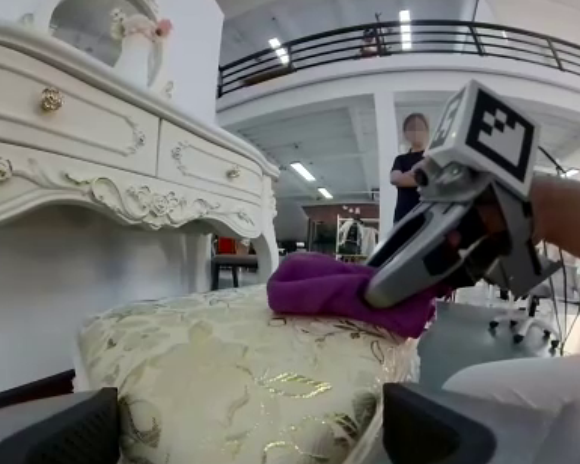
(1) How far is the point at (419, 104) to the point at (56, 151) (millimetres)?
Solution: 3527 millimetres
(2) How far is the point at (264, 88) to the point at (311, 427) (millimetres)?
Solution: 3608 millimetres
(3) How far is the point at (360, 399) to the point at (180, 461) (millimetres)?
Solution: 80 millimetres
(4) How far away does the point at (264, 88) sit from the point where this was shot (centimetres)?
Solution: I'd say 300.1 centimetres.
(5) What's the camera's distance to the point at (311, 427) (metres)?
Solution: Roughly 0.065 metres from the viewpoint.
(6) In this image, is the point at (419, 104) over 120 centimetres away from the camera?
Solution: yes
